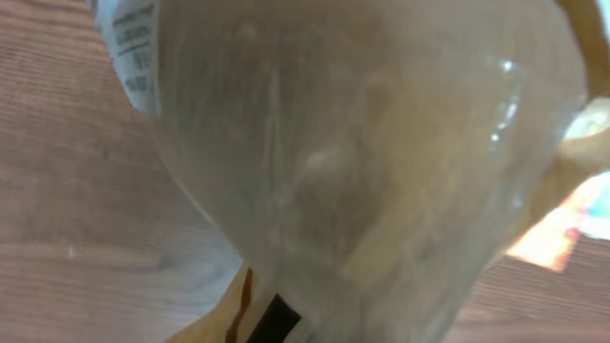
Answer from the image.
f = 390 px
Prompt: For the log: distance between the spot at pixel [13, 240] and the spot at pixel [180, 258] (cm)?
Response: 12 centimetres.

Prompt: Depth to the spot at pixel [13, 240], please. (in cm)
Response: 27 centimetres.

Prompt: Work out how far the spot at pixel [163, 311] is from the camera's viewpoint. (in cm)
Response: 28 centimetres.

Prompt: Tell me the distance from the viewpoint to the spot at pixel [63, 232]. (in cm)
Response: 27 centimetres.

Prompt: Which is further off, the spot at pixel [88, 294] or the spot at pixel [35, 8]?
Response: The spot at pixel [88, 294].

